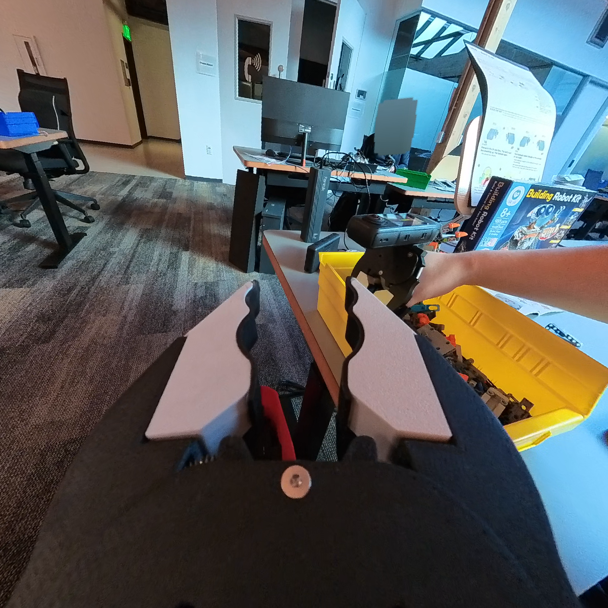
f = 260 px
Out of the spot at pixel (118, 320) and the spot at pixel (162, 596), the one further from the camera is the spot at pixel (118, 320).
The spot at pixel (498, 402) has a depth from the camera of 0.31 meters.
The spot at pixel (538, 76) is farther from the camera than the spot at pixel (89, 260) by 2.52 meters.
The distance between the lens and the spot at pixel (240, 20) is 3.23 meters.
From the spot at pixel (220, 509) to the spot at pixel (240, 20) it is 4.89 meters.
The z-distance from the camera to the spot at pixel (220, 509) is 0.05 meters.
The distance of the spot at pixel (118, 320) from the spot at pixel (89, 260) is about 0.79 meters.
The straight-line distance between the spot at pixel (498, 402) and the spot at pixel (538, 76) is 6.73 meters.
